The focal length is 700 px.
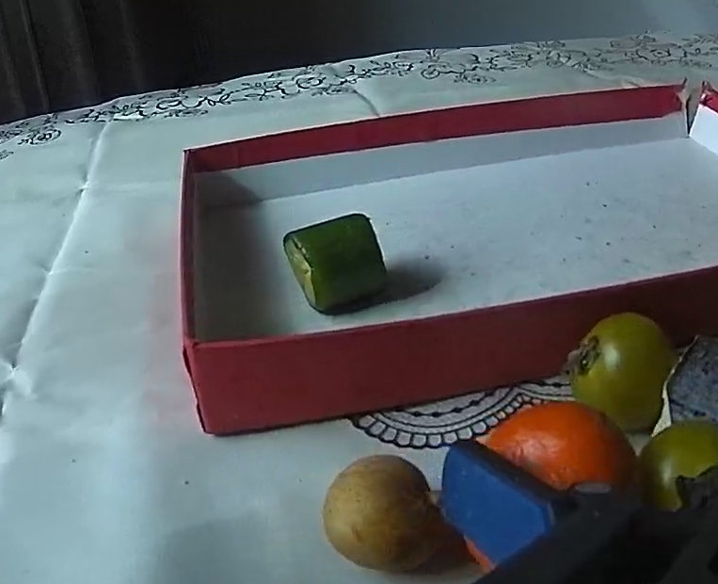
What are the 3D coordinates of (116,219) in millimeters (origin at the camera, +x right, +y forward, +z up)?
(-127, 353, 39)

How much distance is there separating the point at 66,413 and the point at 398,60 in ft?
1.597

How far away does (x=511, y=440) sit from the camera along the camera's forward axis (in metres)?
0.156

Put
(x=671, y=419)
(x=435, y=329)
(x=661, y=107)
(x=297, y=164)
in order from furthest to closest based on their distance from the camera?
(x=661, y=107) > (x=297, y=164) > (x=435, y=329) > (x=671, y=419)

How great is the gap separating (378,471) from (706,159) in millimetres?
312

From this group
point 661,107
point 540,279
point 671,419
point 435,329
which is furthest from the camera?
point 661,107

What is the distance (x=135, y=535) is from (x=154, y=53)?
3.831 feet

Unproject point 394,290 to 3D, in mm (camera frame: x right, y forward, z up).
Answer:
(14, 273, 1)

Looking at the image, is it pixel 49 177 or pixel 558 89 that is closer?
pixel 49 177

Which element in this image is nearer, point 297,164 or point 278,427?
point 278,427

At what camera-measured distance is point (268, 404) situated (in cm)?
20.2

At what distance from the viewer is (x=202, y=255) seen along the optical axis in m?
0.306

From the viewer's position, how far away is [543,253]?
0.292 meters

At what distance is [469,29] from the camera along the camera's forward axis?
3.736 ft

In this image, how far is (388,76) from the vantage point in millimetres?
555

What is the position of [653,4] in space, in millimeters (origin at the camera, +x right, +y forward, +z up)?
(512, 1031, 463)

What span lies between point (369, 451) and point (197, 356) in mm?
57

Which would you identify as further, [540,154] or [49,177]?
[49,177]

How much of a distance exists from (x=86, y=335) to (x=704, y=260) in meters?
0.261

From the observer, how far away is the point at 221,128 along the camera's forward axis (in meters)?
0.469

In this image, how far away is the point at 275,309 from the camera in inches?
10.44

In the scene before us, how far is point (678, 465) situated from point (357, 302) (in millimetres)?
145

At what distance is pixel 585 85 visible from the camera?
1.695 ft
